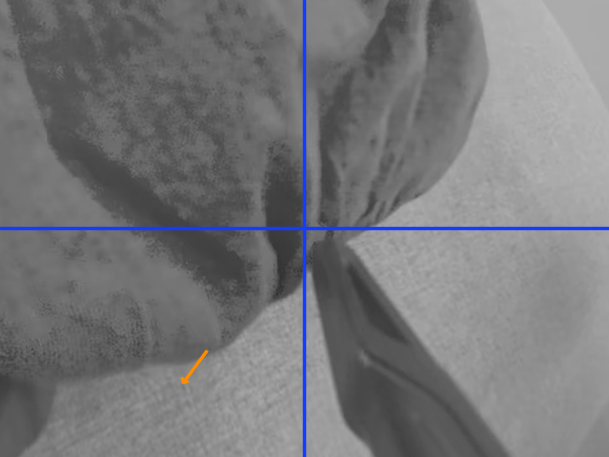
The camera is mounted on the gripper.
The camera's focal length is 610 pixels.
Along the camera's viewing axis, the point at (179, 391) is 0.14 metres out.
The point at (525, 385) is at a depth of 0.24 metres.
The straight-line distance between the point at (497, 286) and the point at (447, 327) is 0.05 metres.
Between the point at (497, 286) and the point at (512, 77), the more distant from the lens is the point at (512, 77).
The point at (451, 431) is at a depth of 0.07 metres.
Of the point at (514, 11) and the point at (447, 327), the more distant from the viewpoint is the point at (514, 11).
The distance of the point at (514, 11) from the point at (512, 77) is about 0.09 metres.
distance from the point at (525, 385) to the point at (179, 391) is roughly 0.15 metres
